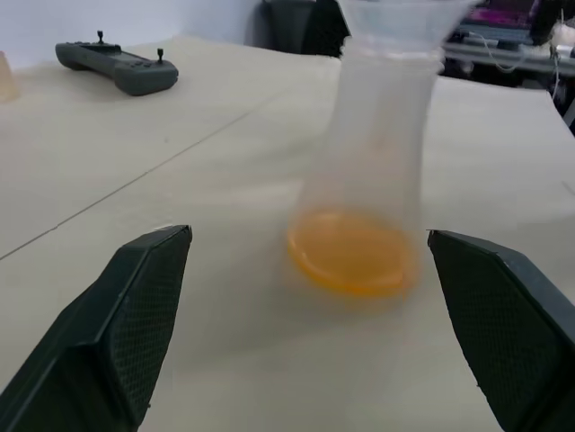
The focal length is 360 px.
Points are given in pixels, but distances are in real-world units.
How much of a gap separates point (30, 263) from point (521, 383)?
244 millimetres

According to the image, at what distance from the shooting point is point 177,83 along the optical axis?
1.720 feet

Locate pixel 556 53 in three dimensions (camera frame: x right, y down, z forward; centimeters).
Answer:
(73.5, -44.7, 95.1)

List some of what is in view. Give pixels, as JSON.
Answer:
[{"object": "tiny clear funnel", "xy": [402, 18]}]

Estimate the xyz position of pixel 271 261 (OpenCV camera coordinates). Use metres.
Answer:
(-0.009, 0.027, 0.221)

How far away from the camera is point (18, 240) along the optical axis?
0.226 meters

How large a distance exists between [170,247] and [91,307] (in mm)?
26

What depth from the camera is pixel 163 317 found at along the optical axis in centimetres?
7.7

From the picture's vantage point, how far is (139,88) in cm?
45.2

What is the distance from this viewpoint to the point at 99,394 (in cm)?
5.9

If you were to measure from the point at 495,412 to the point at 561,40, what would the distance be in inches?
51.05

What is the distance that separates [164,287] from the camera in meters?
0.079

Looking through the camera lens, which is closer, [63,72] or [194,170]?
[194,170]

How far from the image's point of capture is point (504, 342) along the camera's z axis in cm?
6.8

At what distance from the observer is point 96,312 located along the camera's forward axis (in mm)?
59

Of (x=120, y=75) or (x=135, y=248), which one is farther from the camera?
(x=120, y=75)

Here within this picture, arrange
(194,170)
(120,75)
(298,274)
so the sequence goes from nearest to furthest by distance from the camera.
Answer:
(298,274), (194,170), (120,75)

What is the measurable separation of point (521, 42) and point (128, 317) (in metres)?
1.254
